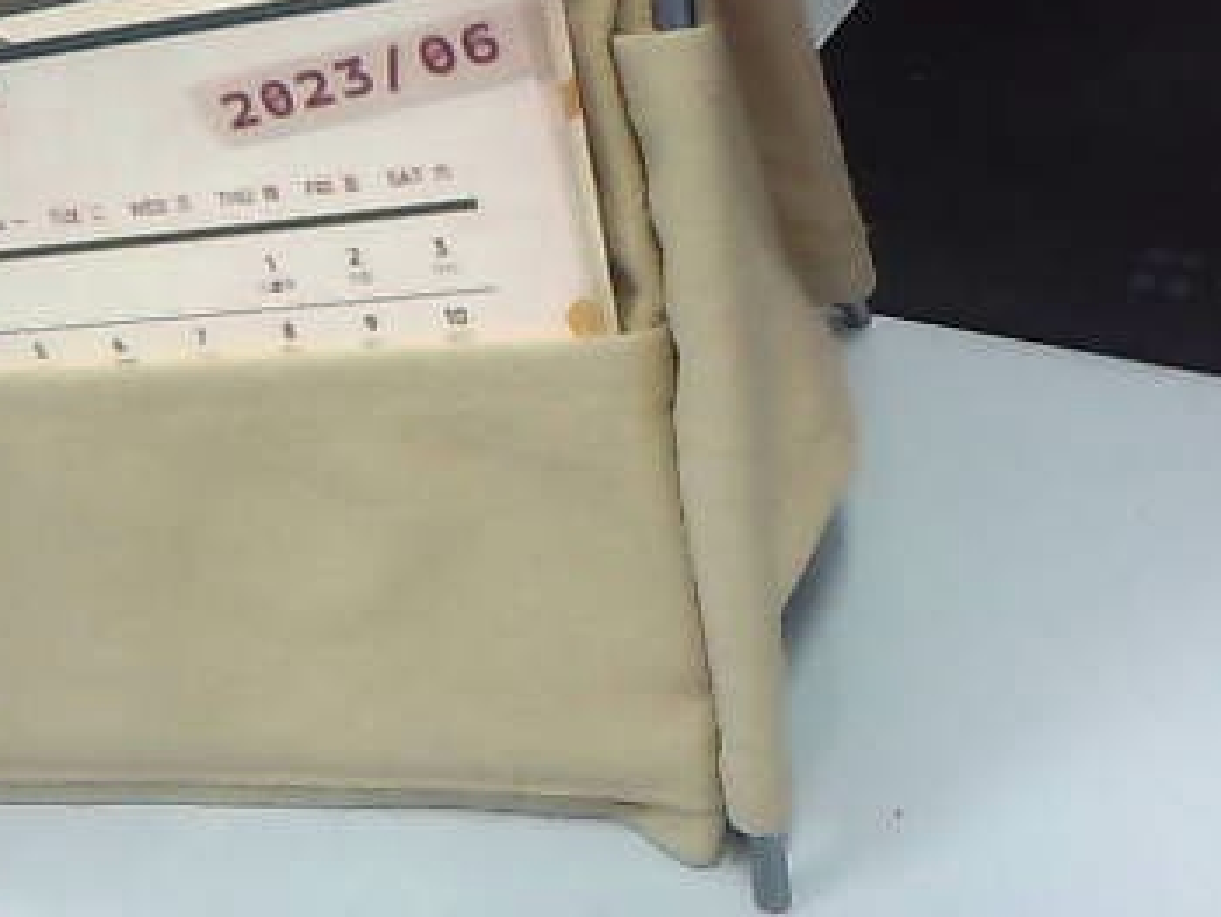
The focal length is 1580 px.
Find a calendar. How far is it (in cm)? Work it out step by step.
Pixel: (322, 151)
Opposite edges: (57, 2), (121, 366)
Apparent size = √((121 − 57)² + (366 − 2)²) = 370 px
Actual size ≈ 5.2 cm
Depth = focal length × actual size / apparent size = 1580 × 5.2 / 370 = 22.2 cm
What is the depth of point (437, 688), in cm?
23.5
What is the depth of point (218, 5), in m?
0.206
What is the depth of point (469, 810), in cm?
24.8
